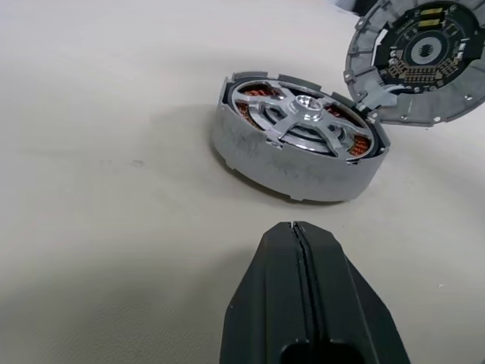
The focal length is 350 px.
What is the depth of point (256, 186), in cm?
16.8
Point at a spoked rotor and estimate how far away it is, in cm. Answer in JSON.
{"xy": [303, 123], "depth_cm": 17.1}
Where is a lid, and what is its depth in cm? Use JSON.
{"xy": [431, 48], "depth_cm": 17.3}
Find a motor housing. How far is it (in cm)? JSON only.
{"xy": [289, 172], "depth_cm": 15.7}
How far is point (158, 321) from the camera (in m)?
0.101
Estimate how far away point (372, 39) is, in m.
0.187
